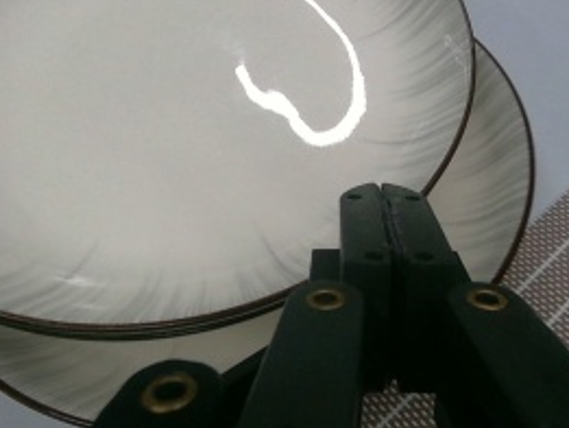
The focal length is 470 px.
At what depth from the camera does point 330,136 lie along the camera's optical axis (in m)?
0.170

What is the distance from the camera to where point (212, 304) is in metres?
0.134

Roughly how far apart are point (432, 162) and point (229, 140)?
0.073m

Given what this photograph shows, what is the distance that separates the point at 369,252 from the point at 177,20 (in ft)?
0.487

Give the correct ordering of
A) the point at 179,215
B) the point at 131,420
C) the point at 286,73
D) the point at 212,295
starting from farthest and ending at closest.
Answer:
the point at 286,73 → the point at 179,215 → the point at 212,295 → the point at 131,420

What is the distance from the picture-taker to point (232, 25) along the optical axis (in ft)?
0.626

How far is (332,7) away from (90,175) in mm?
111

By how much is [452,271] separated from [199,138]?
0.396 feet

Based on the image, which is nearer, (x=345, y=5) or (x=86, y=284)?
(x=86, y=284)

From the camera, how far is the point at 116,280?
0.144m

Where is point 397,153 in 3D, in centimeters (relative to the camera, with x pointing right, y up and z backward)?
(3.9, 2.0, -15.7)

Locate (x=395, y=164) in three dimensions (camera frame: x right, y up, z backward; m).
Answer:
(0.037, 0.016, -0.155)

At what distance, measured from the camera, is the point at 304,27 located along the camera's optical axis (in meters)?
0.188

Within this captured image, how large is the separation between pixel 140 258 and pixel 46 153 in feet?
0.184

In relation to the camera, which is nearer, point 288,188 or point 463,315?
point 463,315

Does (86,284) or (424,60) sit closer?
(86,284)

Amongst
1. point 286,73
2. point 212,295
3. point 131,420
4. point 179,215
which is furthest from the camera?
point 286,73

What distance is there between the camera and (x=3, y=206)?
0.158 m

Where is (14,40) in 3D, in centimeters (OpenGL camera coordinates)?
(-9.7, 6.3, -18.4)

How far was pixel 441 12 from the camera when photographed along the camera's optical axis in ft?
0.528

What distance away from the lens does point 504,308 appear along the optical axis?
0.065m

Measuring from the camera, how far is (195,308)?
13.3 centimetres
